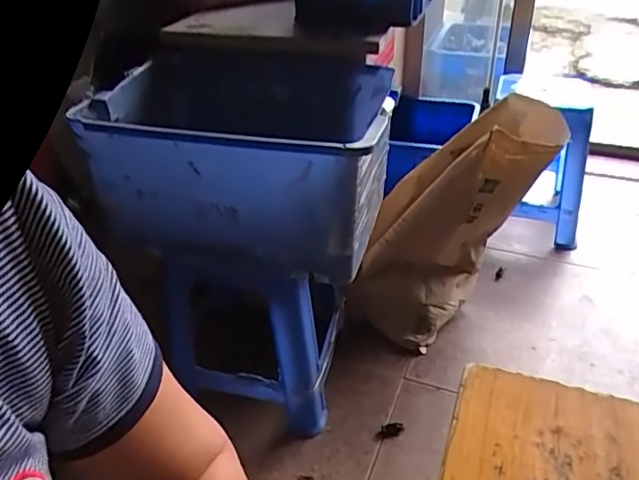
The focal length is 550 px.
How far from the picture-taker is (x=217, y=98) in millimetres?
1049

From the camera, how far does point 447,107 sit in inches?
70.33

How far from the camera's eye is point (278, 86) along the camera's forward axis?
1033mm

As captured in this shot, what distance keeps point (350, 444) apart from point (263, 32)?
2.862ft

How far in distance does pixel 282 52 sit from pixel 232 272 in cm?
41.3

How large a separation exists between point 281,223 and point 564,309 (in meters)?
1.010

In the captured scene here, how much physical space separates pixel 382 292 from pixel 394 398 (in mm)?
278

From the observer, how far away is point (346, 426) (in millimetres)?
1257

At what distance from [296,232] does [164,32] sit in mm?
455

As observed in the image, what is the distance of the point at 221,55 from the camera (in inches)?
40.13

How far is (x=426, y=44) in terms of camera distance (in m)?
1.581

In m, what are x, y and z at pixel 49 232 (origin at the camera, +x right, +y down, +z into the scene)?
(-0.106, -0.003, 0.217)

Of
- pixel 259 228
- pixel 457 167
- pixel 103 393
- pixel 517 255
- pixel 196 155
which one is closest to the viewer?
pixel 103 393

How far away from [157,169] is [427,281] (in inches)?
30.89

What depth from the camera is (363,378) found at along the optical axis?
1.350 metres

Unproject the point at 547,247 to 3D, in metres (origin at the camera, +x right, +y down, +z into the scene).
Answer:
(0.717, 0.024, 1.737)

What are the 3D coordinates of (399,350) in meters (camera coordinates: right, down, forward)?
(0.204, 0.281, 1.403)

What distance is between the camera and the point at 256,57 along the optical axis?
1.014 m

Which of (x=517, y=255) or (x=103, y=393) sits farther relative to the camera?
(x=517, y=255)

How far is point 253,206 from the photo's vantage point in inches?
34.12

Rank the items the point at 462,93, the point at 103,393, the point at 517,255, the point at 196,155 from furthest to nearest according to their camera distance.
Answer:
the point at 462,93, the point at 517,255, the point at 196,155, the point at 103,393

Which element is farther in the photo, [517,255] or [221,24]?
[517,255]

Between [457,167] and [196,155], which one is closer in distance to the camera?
[196,155]
